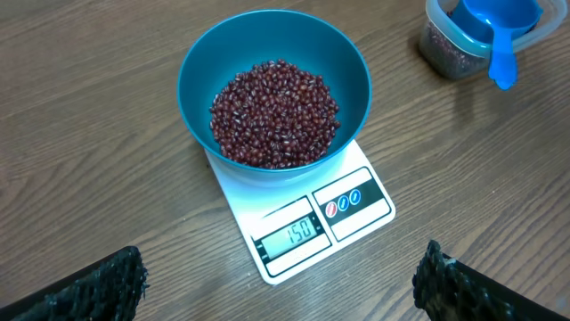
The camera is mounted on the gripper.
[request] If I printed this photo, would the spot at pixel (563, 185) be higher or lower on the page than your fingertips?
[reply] higher
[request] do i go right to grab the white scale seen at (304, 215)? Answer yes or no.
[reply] yes
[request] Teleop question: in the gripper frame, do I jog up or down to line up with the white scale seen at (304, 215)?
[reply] down
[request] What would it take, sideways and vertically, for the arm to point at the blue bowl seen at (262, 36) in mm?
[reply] left by 25 mm; up by 57 mm
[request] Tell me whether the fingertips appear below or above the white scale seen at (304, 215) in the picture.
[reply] below
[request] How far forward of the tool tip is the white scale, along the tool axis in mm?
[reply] 166 mm
